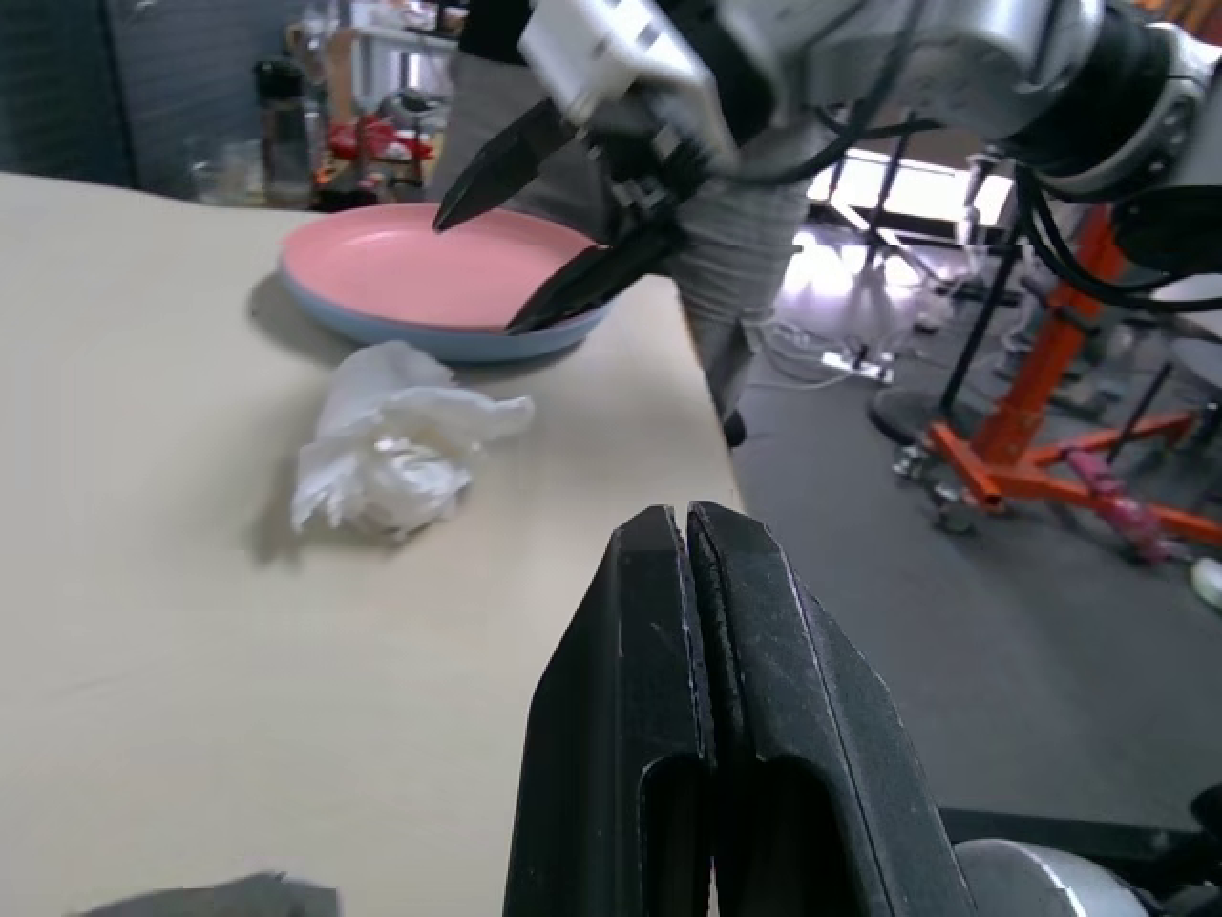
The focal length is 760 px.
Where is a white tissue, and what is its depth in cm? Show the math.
Location: (401, 434)
Edge pixels: (374, 529), (446, 366)
Size in the image = sqrt((446 - 374)^2 + (529 - 366)^2) = 178 px
Actual size ≈ 6.5 cm
Depth = focal length * actual size / size in the image = 760 * 6.5 / 178 = 27.8 cm
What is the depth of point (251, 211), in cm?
54.1
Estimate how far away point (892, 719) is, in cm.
6.4
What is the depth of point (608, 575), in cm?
7.6
